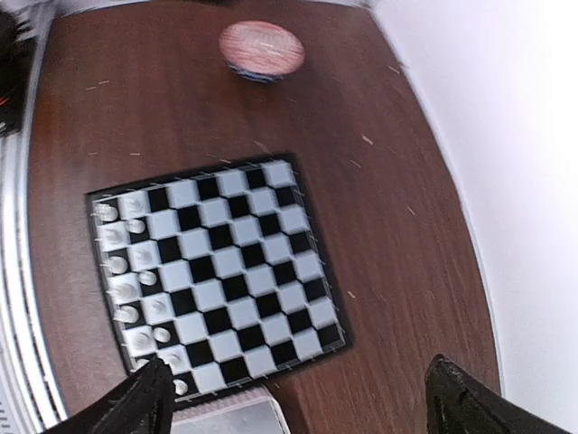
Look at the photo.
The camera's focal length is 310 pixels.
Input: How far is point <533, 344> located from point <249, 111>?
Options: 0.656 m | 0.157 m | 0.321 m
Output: 0.656 m
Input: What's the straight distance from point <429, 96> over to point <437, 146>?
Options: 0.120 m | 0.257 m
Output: 0.120 m
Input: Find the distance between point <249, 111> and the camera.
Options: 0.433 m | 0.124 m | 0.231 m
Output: 0.433 m
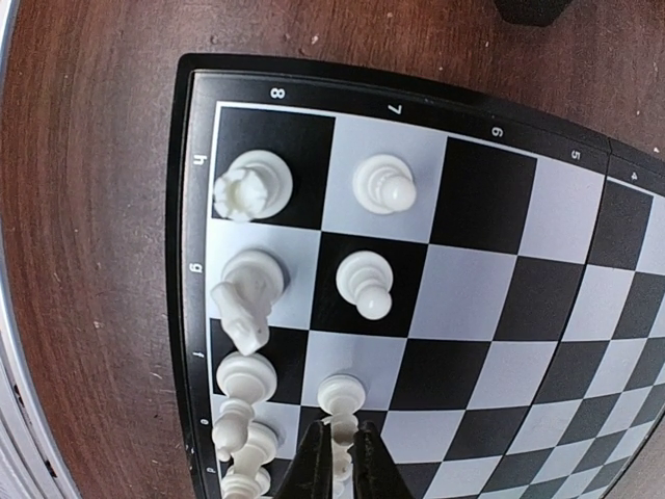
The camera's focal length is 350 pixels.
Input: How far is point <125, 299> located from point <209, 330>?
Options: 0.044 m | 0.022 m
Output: 0.044 m
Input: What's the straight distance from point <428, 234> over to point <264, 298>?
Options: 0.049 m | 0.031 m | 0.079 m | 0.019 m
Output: 0.049 m
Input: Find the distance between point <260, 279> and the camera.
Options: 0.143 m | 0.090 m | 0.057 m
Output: 0.090 m
